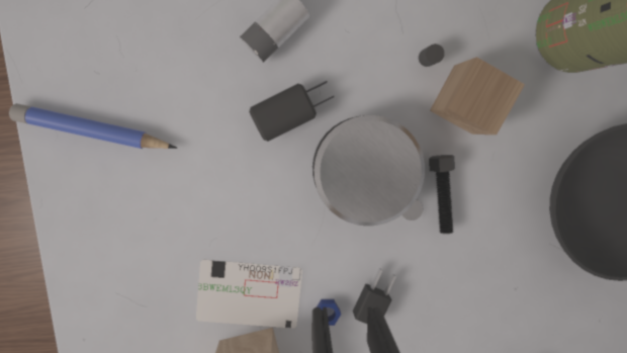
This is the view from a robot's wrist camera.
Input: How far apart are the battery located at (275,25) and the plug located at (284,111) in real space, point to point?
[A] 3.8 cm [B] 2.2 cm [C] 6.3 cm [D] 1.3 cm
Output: [C] 6.3 cm
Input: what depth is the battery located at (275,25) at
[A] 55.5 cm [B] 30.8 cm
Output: [B] 30.8 cm
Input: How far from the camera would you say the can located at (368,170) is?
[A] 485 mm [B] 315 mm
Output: [B] 315 mm
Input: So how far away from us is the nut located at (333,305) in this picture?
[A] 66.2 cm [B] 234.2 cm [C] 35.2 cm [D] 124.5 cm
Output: [C] 35.2 cm
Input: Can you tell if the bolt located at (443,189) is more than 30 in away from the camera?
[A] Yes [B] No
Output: [B] No
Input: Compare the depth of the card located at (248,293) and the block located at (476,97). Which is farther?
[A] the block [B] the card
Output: [B] the card
